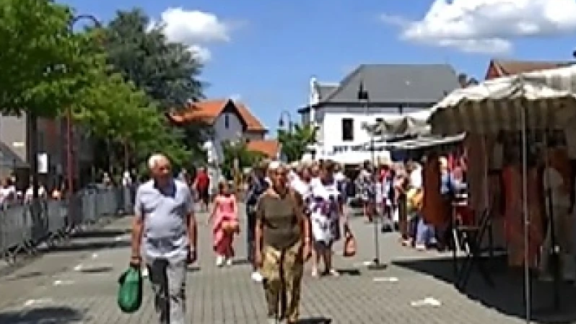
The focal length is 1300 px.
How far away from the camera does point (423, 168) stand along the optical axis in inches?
991

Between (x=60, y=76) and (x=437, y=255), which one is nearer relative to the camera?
(x=437, y=255)

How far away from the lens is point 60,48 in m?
30.7

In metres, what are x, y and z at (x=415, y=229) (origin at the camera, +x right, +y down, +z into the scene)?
(2.67, 1.41, 27.17)

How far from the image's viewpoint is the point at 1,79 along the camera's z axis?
99.5 feet

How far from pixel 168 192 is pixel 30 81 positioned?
1875 cm

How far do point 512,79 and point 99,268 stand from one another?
13.4m

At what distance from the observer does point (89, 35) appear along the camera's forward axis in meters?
34.2

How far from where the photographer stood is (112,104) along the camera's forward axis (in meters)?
58.9

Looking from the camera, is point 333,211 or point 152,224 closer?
point 152,224

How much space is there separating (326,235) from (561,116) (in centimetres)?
599

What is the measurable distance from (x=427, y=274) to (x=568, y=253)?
14.8ft

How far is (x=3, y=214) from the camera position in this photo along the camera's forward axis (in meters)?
25.8

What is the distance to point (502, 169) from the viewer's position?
18.5 m

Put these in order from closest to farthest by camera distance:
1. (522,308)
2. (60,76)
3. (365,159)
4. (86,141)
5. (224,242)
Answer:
(522,308) < (224,242) < (60,76) < (365,159) < (86,141)

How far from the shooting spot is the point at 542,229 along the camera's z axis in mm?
15544

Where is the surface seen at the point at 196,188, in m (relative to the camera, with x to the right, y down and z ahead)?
(-2.54, 0.75, 37.08)

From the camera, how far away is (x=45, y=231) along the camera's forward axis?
104ft

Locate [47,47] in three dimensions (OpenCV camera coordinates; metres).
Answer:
(-5.42, -2.61, 30.27)

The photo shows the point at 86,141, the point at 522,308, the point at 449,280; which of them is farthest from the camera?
the point at 86,141

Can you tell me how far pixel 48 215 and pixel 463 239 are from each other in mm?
15702

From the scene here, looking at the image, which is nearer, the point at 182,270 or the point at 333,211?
the point at 182,270

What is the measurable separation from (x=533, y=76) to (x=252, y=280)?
8679 millimetres
